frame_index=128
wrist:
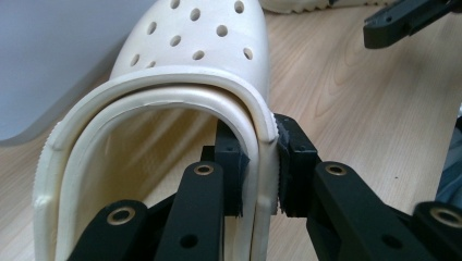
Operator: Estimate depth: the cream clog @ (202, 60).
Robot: approx. 98 millimetres
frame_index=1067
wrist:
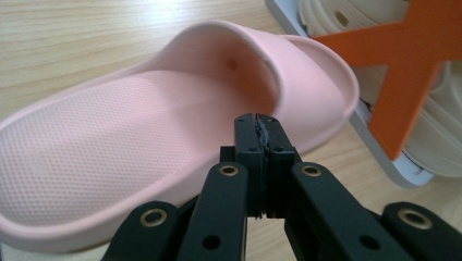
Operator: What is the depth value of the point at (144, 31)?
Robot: approx. 204 millimetres
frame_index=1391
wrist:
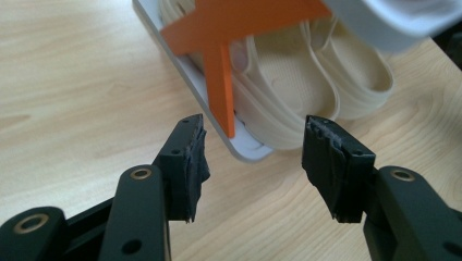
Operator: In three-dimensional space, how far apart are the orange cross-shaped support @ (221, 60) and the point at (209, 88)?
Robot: approx. 40 millimetres
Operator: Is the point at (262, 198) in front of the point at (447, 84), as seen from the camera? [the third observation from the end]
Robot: yes
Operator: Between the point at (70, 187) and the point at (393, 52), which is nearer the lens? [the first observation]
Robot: the point at (70, 187)
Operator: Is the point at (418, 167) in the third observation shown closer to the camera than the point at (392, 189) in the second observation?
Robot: no
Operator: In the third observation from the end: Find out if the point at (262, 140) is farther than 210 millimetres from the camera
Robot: no
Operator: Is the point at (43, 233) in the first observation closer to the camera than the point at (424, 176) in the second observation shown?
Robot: yes
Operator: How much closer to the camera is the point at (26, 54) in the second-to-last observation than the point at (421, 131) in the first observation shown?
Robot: 67 millimetres
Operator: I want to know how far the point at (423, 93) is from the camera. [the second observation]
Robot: approx. 173 millimetres
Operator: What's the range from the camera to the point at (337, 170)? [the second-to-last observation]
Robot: approx. 203 millimetres
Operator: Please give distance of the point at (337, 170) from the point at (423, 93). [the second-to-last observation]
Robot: approx. 85 millimetres
